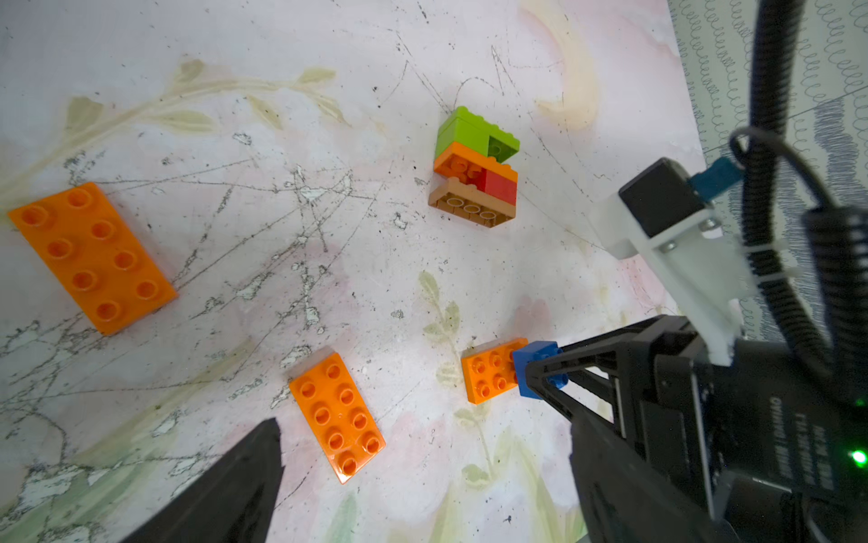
The blue square lego brick sits on which side of the fingers, left or right?
right

How far back from the lens is the blue square lego brick?
about 0.227 meters

